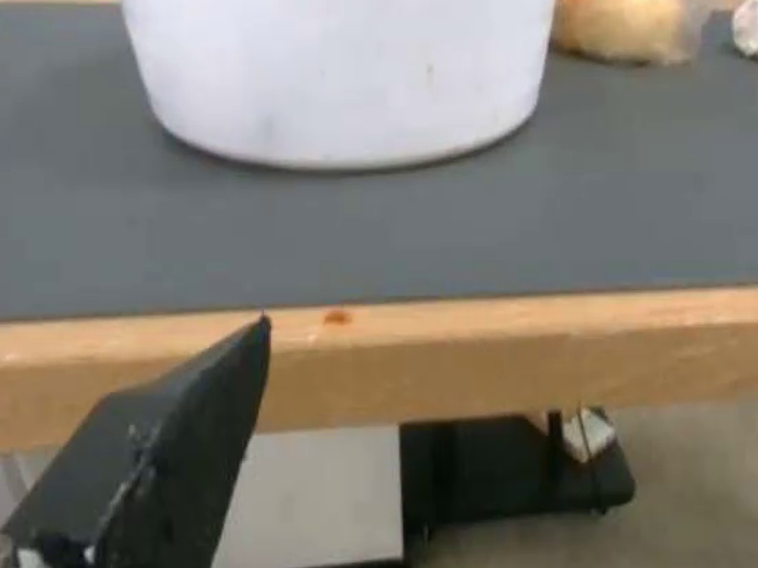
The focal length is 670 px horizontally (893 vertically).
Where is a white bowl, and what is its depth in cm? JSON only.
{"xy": [333, 17], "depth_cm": 24.1}
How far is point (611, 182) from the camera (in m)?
0.282
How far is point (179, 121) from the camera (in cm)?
28.2
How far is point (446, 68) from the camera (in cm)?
26.5
